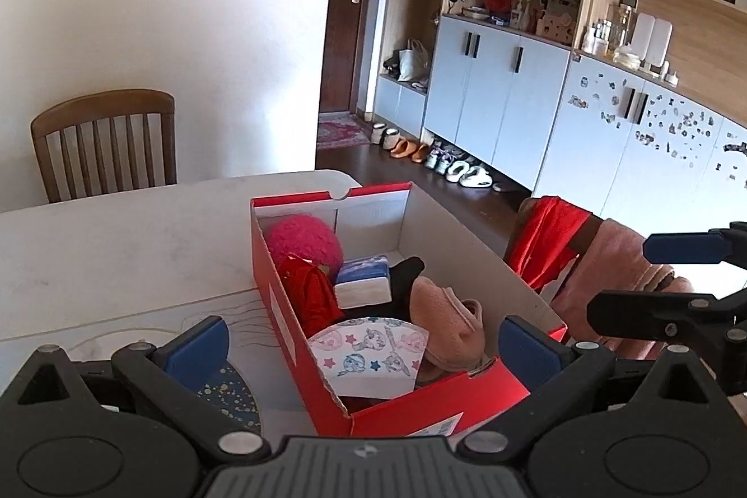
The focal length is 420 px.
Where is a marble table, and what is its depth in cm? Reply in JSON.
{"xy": [89, 250], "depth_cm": 49.3}
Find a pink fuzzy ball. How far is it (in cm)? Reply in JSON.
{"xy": [304, 241], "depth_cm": 42.7}
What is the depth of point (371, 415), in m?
0.251
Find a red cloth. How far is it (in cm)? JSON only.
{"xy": [310, 297], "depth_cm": 38.0}
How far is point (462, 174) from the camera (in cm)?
251.6
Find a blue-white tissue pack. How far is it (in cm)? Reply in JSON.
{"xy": [363, 280], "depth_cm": 38.4}
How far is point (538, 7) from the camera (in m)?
2.146
